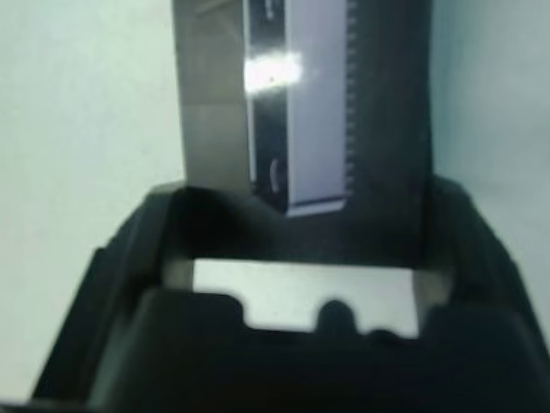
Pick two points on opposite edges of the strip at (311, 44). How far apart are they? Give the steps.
Actual size ~ 1.4 cm
Edge pixels: (286, 44), (347, 44)
Size in the image = 347 - 286 = 61 px
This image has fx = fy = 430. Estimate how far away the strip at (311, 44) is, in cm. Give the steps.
Depth = focal length * actual size / size in the image = 430 * 1.4 / 61 = 9.9 cm
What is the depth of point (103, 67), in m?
0.143
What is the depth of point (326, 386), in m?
0.049
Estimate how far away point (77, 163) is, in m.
0.155
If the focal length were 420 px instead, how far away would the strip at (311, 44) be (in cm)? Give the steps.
Depth = focal length * actual size / size in the image = 420 * 1.4 / 61 = 9.6 cm
